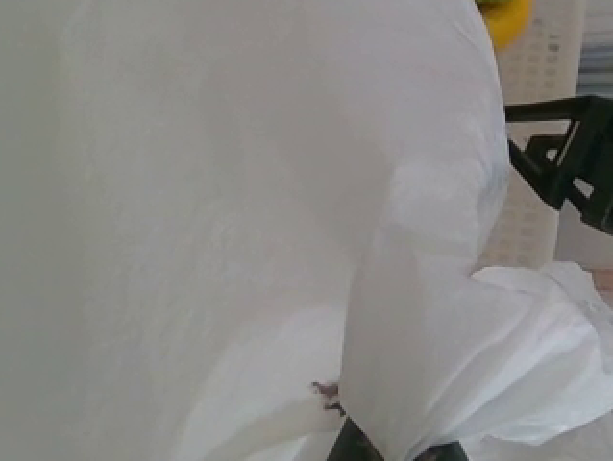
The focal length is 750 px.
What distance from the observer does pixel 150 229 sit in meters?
0.291

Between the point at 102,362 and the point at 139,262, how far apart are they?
0.038 meters

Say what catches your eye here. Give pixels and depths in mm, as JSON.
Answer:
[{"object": "bag", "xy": [123, 95], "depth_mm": 292}]

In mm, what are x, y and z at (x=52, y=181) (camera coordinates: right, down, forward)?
(-91, -18, 281)

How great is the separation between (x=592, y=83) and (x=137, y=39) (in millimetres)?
732

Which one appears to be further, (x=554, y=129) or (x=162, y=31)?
(x=554, y=129)

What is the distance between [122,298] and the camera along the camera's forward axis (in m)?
0.284

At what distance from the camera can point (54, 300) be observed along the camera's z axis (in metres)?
0.278

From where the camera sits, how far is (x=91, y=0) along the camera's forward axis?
0.289m

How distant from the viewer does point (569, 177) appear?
408mm

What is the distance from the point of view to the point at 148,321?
284mm

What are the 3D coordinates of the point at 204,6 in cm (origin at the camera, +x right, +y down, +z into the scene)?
(-4.2, -9.3, 30.8)

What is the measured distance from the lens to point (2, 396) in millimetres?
265

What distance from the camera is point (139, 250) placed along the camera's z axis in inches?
11.35

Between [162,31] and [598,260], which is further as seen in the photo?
[598,260]

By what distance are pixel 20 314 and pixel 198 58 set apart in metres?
0.117

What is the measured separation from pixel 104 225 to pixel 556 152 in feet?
0.842

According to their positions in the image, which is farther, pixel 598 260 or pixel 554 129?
pixel 598 260
